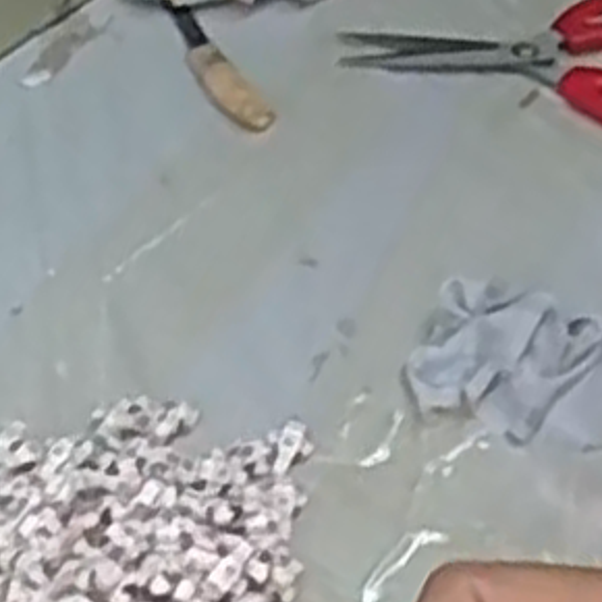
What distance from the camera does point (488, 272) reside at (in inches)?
17.34

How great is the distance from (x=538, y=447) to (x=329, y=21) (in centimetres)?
21.0

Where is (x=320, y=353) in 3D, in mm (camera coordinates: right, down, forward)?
(6, 16, 420)

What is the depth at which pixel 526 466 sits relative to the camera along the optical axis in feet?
1.297

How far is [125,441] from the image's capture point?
38.2 centimetres

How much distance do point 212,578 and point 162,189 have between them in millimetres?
165

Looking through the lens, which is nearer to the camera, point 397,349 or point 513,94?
point 397,349

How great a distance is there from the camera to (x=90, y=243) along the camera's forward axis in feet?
1.451

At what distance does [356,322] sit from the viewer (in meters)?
0.428

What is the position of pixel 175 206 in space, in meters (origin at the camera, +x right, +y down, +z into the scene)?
(-0.042, -0.032, 0.455)

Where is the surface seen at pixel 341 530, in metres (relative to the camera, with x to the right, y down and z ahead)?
(0.011, 0.063, 0.376)

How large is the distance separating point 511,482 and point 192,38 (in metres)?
0.224

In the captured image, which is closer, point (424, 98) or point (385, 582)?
point (385, 582)

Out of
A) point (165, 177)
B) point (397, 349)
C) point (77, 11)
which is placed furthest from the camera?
point (77, 11)

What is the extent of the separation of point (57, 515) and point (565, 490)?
0.146 m

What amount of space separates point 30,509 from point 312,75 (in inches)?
8.67

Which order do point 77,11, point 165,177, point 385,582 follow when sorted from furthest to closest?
point 77,11 > point 165,177 > point 385,582

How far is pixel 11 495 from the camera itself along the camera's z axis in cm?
36.4

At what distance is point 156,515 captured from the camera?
13.87 inches

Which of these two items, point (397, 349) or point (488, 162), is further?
point (488, 162)

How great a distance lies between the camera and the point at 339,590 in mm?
366

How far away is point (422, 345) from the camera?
416mm

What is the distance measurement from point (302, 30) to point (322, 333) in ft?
0.500
